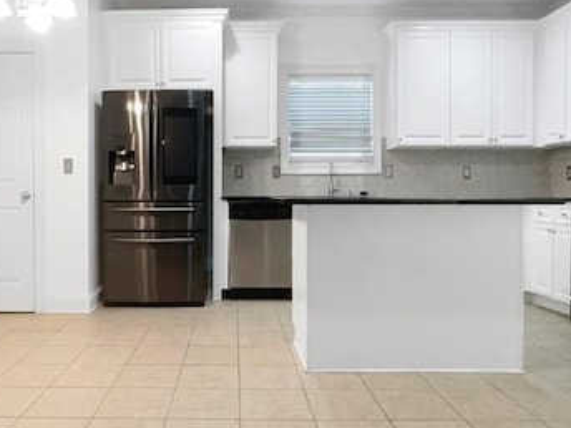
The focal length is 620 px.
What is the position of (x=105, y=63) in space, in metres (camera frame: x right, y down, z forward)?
(-1.54, -1.28, 5.23)

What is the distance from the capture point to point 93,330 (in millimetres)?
4009

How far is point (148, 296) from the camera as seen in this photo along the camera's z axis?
494cm

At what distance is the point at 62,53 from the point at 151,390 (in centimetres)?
304

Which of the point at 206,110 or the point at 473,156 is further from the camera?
the point at 473,156

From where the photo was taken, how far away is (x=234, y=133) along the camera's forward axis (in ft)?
18.6

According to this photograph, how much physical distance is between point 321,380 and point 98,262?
8.94 ft

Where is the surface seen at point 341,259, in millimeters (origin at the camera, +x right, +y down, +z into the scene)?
(265, 227, 3079)

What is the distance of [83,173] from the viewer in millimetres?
4702

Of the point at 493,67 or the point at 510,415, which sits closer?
the point at 510,415

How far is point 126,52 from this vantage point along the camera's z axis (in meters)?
5.26

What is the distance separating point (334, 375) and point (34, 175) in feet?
9.63

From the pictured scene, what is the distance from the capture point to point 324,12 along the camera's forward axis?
609cm

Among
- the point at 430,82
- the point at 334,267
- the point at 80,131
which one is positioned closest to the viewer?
the point at 334,267

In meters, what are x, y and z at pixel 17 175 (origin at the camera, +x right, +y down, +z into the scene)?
(-2.08, -0.31, 4.64)

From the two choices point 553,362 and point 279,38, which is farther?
point 279,38

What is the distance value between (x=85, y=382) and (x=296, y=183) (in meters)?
3.59

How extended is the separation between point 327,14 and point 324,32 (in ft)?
0.54

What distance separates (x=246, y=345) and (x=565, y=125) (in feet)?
11.1

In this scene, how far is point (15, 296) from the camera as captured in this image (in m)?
4.63

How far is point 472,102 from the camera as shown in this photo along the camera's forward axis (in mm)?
5837

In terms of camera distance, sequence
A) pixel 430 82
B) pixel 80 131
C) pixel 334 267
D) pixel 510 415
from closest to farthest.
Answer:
pixel 510 415, pixel 334 267, pixel 80 131, pixel 430 82

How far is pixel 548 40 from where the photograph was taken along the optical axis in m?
5.65
